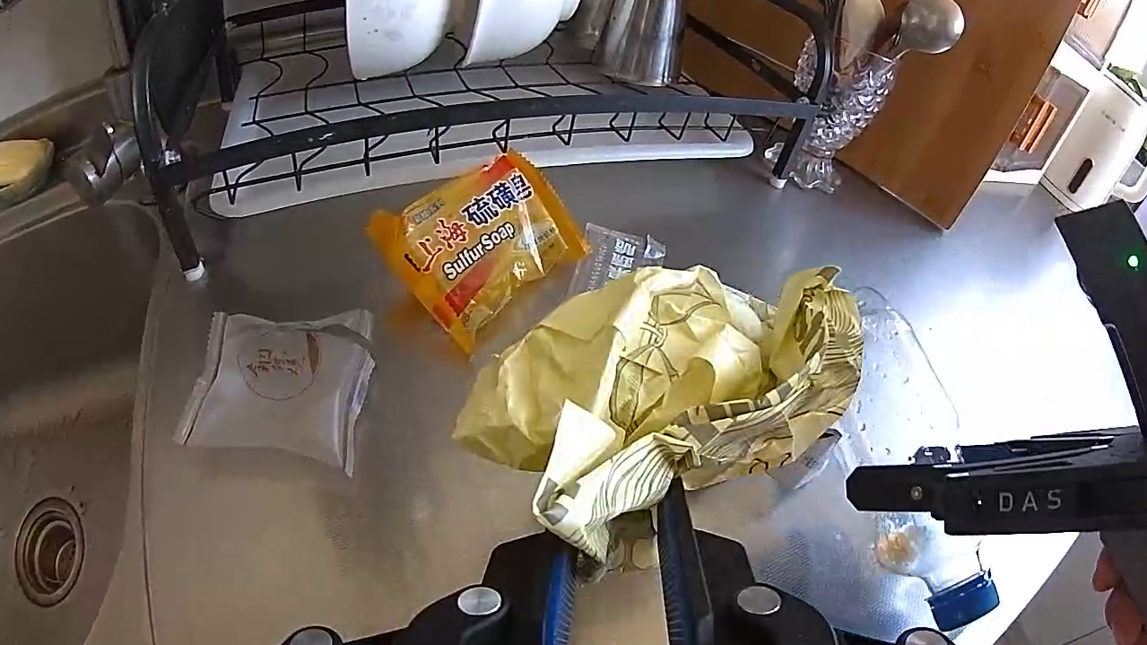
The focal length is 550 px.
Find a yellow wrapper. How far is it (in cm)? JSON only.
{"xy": [656, 376], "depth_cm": 11.5}
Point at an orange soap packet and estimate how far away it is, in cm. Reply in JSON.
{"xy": [492, 230], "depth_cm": 25.2}
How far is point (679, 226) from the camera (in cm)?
33.6
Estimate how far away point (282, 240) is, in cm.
26.2
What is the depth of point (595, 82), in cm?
37.0
